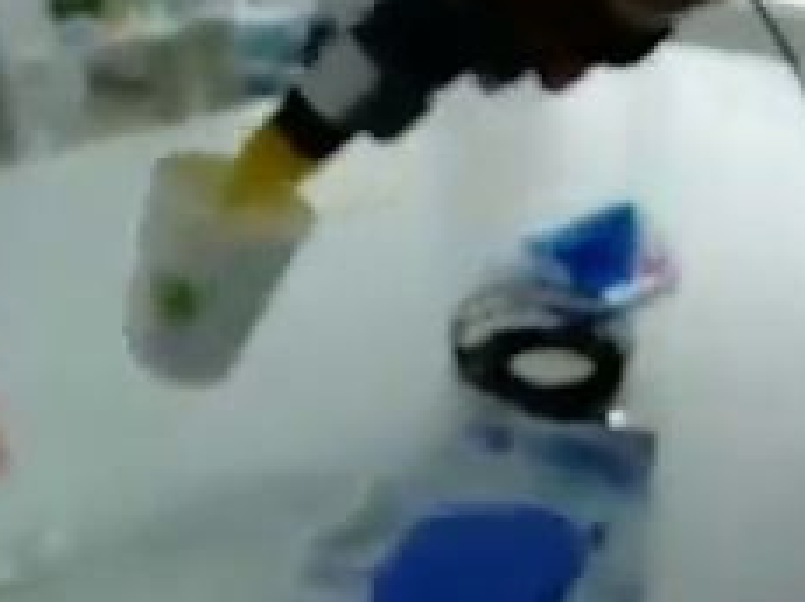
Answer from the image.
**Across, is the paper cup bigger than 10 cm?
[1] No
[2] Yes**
[1] No

